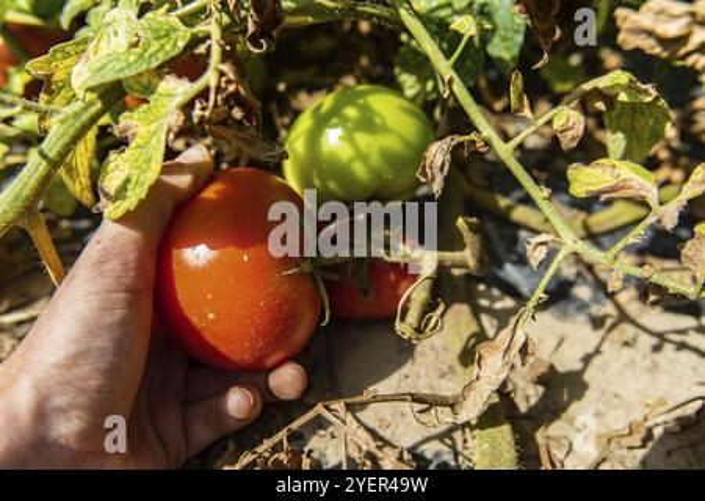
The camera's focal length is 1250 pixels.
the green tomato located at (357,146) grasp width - 45mm
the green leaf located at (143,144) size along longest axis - 53mm
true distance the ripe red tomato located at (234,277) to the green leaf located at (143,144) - 73mm
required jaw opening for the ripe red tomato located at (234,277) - 59mm
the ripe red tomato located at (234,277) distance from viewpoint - 479mm
